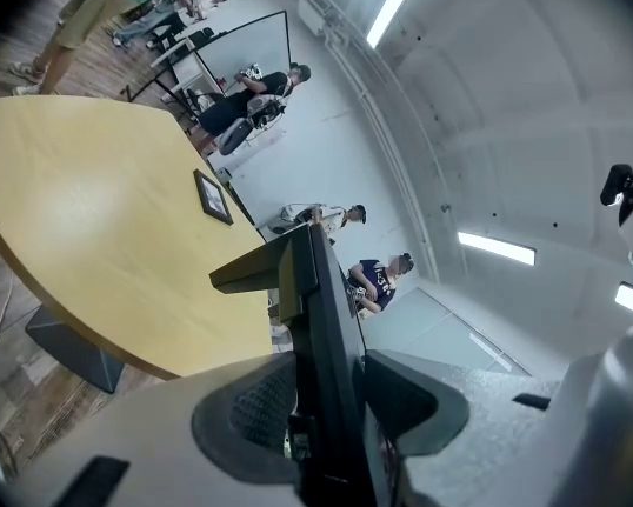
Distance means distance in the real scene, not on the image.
From the point at <162, 307> to the point at <265, 229> it is 3.07 meters.
The depth of the point at <265, 229> is 3.14 meters.
Relative to the camera, the point at <162, 307> sits at a depth of 0.19 meters.
From the camera's viewpoint, the closer of the point at <212, 292> and the point at <308, 118> is the point at <212, 292>.
